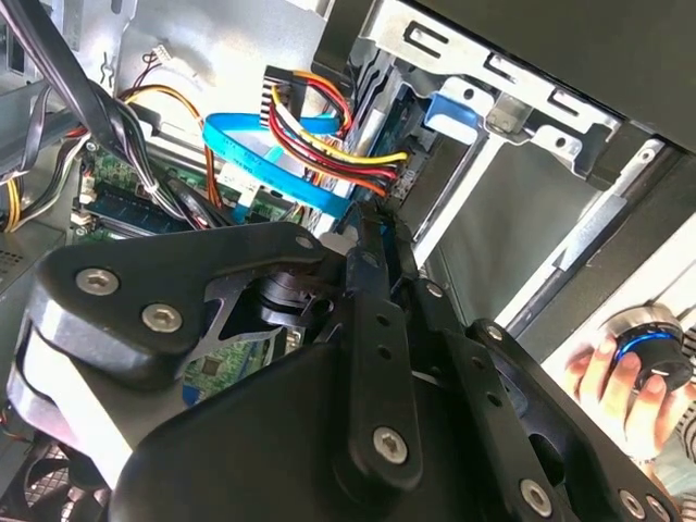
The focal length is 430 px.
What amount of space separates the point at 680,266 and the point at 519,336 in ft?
0.966

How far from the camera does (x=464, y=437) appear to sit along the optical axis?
0.078 meters

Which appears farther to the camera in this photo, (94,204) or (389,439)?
(94,204)

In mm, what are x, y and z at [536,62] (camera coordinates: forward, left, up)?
(113, -50, 52)

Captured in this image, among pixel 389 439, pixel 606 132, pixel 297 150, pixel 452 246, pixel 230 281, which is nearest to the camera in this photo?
pixel 389 439

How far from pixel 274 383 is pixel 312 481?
0.059 feet

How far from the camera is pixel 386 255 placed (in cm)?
14.2

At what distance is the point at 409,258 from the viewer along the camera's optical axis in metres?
0.138

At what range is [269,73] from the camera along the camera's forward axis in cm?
15.0

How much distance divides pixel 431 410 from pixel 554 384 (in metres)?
0.043

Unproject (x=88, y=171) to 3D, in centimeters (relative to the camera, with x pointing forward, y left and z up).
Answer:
(28.6, 17.2, 5.9)

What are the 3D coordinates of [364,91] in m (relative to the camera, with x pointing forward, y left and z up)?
(0.201, -0.009, 0.078)

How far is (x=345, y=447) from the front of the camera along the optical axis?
62 millimetres

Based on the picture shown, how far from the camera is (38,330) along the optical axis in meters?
0.069

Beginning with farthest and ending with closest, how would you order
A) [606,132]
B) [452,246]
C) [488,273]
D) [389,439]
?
[452,246], [488,273], [606,132], [389,439]

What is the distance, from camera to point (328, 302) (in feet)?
0.370

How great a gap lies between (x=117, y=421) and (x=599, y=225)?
0.492ft

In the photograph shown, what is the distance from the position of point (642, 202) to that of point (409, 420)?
0.380 feet

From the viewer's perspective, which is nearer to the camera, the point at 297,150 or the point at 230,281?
the point at 230,281

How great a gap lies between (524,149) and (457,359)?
18.0cm

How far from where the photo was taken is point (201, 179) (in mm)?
304

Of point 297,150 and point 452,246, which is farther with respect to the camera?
point 452,246

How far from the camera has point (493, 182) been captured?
261 mm
